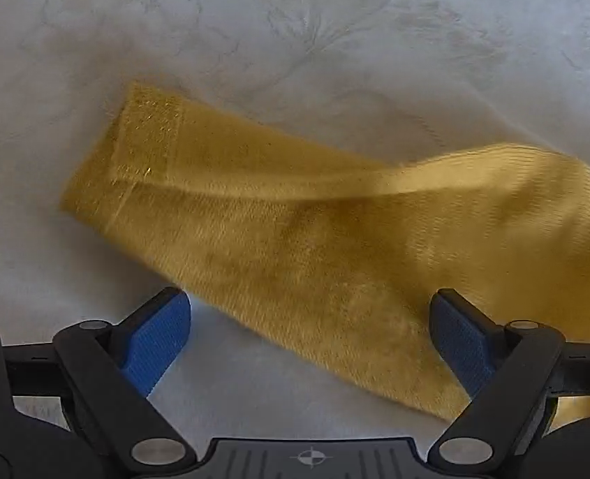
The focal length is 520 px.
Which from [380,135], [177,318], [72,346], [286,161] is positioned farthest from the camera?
[380,135]

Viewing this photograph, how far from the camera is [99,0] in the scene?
0.522 feet

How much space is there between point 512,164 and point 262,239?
8.7 cm

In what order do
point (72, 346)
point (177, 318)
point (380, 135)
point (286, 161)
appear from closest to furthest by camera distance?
point (72, 346)
point (177, 318)
point (286, 161)
point (380, 135)

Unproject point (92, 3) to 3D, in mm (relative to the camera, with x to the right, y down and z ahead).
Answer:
(-72, -80, 158)

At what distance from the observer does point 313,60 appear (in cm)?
17.9

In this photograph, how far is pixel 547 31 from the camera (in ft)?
0.74

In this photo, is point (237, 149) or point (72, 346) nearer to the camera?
point (72, 346)

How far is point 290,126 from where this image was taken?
16.7cm

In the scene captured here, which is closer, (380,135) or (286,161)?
(286,161)

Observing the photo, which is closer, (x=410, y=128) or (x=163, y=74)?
(x=163, y=74)

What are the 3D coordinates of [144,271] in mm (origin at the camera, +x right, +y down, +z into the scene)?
(-43, 10, 144)

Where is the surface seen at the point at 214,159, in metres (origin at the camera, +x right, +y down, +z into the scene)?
(-0.023, -0.022, 0.146)

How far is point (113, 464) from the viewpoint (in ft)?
0.21

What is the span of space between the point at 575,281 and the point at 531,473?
128mm

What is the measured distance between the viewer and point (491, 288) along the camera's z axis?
0.520ft

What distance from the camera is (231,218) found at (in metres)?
0.15

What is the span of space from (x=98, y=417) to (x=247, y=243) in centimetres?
8.2

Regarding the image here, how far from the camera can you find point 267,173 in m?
0.15

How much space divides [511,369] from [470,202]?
8.7 cm

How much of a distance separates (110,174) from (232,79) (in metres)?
0.05

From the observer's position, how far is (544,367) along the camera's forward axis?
8.4 centimetres

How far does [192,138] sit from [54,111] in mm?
46
